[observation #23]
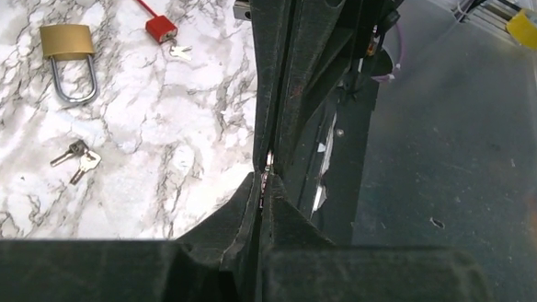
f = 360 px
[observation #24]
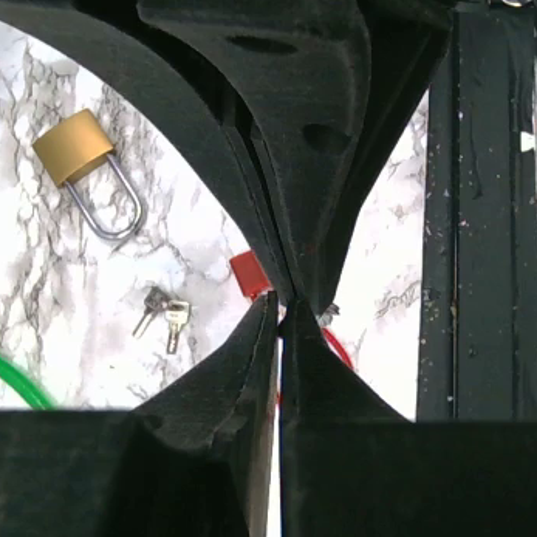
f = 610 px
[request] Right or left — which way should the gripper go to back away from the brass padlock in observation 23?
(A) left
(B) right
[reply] (B)
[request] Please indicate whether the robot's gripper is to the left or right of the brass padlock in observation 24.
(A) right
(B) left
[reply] (A)
